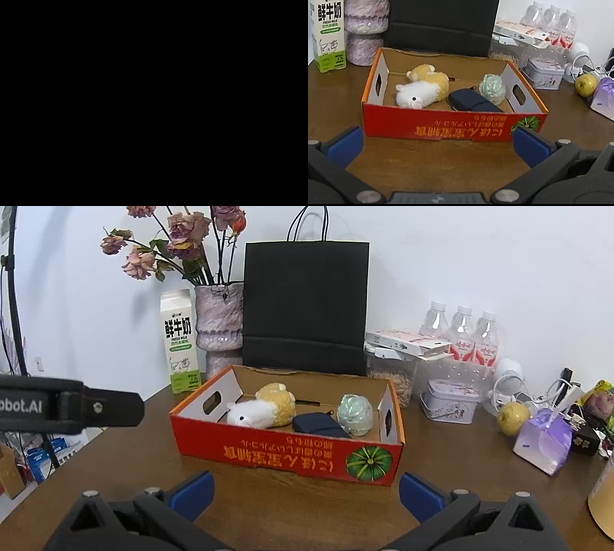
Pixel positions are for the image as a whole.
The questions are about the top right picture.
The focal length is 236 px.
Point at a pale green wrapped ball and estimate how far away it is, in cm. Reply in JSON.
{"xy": [491, 88], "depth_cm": 50.2}
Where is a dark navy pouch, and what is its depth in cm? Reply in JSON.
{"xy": [471, 102], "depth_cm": 47.3}
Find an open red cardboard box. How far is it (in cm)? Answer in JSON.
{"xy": [446, 127], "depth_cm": 38.4}
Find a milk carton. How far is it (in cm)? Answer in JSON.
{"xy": [327, 23], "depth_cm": 49.8}
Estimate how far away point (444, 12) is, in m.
0.55
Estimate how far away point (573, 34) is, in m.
0.66
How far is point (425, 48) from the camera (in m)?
0.59
